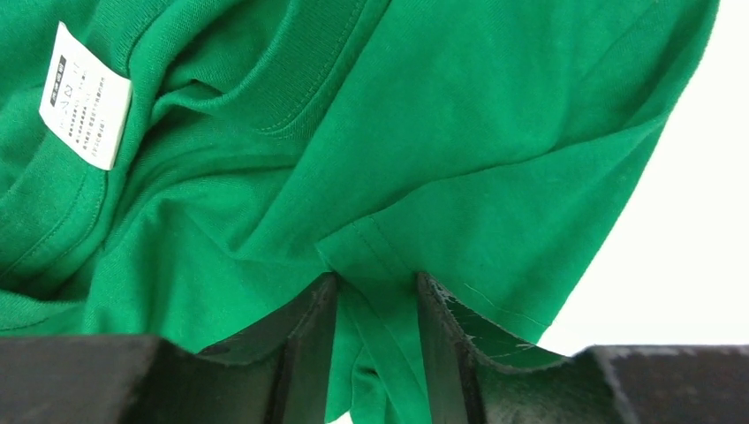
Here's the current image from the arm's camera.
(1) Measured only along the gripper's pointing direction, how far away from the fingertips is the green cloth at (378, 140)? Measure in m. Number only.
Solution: 0.021
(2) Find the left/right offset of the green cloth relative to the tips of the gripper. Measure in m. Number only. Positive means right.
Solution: +0.001
